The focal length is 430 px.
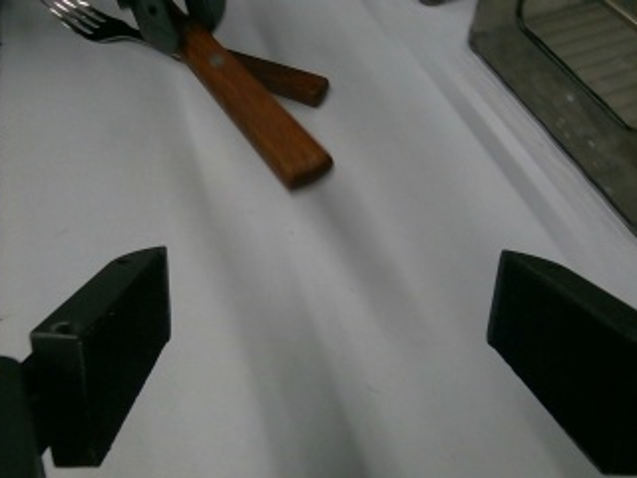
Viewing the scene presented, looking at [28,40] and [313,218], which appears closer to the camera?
[313,218]

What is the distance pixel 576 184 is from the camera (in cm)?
19.8

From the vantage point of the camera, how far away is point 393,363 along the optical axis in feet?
0.525

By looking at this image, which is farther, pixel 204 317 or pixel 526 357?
pixel 204 317

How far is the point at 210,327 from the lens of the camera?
0.550 ft

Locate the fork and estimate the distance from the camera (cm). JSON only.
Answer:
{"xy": [78, 20], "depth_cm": 26.9}

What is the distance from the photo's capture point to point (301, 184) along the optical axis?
127 millimetres

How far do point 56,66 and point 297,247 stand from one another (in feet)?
0.648

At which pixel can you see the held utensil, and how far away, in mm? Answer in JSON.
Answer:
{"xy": [257, 110], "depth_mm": 137}

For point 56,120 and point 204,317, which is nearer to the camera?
point 204,317

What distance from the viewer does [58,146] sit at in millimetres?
218

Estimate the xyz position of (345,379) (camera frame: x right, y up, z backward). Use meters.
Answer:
(0.009, -0.051, -0.157)

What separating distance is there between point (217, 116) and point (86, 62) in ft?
0.331

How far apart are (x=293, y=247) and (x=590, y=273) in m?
0.118

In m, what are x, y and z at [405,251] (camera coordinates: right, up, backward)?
(0.036, -0.005, -0.183)

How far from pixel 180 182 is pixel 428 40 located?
0.532 ft

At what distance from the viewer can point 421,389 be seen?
15.5 centimetres

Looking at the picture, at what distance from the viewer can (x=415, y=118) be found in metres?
0.221

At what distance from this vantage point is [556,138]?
8.31 inches
